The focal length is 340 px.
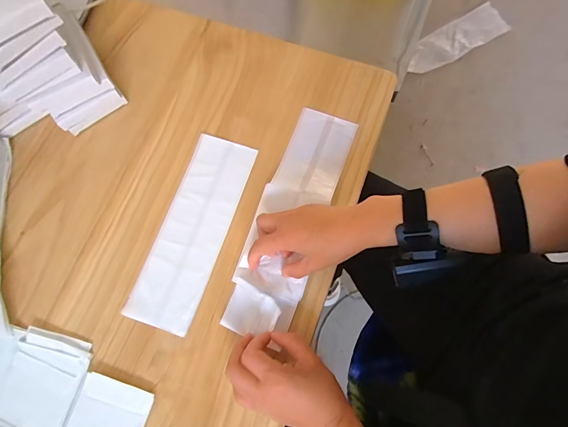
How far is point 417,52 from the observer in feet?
3.833

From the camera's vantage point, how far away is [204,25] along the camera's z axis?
53.3 centimetres

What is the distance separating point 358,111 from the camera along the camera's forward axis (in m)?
0.482

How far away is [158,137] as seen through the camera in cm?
48.4

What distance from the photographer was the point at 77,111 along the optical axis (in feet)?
1.470

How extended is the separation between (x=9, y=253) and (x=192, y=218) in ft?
0.770

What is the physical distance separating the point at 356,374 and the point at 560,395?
24.3 centimetres

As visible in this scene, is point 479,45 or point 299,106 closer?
point 299,106

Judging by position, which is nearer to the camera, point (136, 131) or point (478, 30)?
point (136, 131)

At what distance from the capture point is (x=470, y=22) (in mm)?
1180

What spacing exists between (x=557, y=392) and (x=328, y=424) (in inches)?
7.37

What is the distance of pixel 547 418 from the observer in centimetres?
25.6

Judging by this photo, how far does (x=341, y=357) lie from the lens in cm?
87.6

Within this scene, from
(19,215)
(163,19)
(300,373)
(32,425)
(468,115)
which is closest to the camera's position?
(300,373)

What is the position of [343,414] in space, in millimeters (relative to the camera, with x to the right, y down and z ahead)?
(56, 188, 313)

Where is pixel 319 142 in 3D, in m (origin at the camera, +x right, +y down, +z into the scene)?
(0.047, -0.094, 0.467)

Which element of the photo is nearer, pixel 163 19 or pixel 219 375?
pixel 219 375

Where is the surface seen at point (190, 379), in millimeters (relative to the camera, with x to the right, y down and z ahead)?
(-106, 188, 377)

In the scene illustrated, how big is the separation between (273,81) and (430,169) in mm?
694

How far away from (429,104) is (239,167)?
888 mm

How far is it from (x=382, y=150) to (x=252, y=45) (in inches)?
25.08

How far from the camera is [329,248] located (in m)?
0.342

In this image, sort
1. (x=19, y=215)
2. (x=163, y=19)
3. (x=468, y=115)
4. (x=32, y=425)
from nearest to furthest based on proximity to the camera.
(x=32, y=425)
(x=19, y=215)
(x=163, y=19)
(x=468, y=115)
